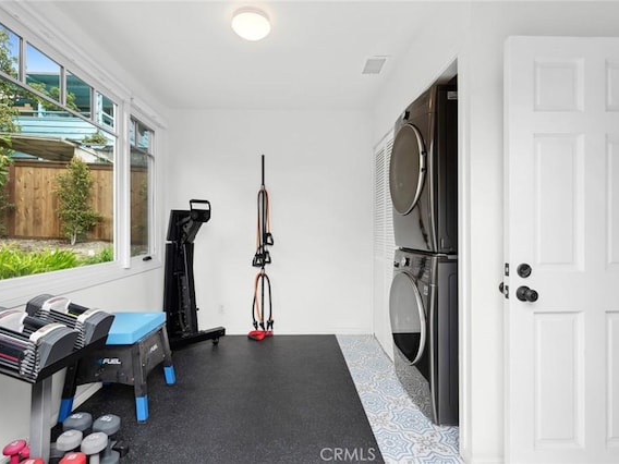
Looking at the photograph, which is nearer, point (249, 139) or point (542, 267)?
point (542, 267)

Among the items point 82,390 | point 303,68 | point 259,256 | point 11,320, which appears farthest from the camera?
point 259,256

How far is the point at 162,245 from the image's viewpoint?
145 inches

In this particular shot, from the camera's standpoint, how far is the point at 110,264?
107 inches

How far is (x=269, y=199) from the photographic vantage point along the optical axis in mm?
3786

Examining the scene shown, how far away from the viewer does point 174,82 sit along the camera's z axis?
307 cm

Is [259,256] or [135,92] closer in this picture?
[135,92]

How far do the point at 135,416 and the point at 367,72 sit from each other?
124 inches

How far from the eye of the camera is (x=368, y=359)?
3.03 m

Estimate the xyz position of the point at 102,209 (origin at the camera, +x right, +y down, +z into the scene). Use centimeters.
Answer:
(-170, -18, 270)

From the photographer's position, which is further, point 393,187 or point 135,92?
point 135,92

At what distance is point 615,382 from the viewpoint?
4.98 feet

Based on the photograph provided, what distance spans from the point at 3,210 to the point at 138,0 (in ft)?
4.64

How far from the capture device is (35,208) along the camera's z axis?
200cm

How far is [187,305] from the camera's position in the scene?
326 cm

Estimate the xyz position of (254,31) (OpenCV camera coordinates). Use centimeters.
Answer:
(-34, -125, 204)

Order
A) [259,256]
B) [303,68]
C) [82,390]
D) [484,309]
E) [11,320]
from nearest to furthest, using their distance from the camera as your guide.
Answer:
[11,320] → [484,309] → [82,390] → [303,68] → [259,256]

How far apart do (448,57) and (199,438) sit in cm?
259

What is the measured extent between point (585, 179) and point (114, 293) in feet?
10.4

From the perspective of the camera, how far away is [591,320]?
1500 millimetres

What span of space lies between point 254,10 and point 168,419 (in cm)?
259

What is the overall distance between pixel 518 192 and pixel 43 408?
2.36m

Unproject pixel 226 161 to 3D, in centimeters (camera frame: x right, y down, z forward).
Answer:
(-96, -81, 378)
